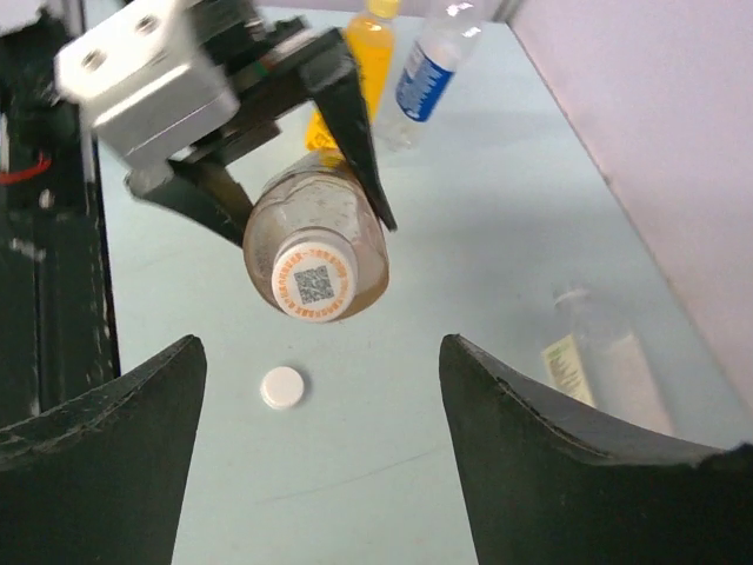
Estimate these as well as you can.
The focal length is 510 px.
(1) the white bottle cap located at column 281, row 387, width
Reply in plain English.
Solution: It measures about 0.042m.
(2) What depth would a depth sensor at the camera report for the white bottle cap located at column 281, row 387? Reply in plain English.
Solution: It's 0.479m away.
